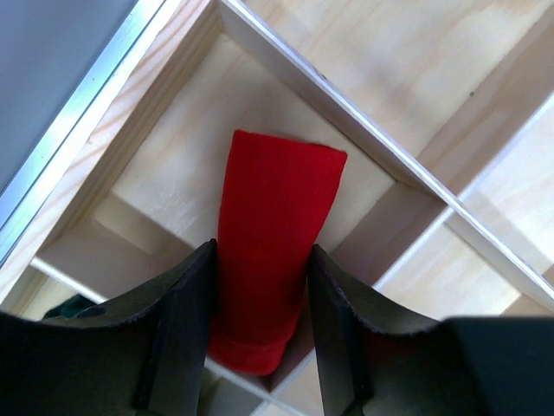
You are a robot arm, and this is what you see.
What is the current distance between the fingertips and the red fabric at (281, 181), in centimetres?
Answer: Roughly 3.8 centimetres.
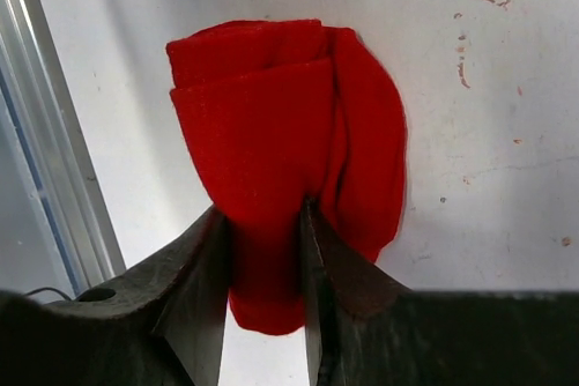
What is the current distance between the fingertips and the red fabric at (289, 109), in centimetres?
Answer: Roughly 4.3 centimetres.
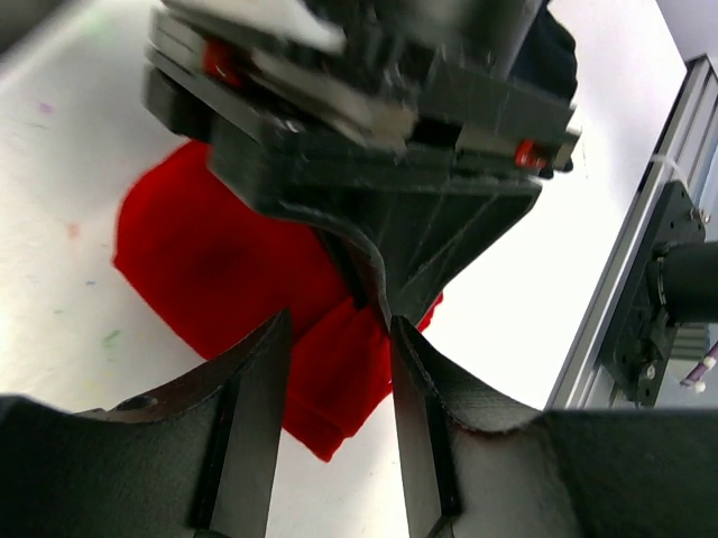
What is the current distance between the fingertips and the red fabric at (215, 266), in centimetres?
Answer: Roughly 5.3 centimetres.
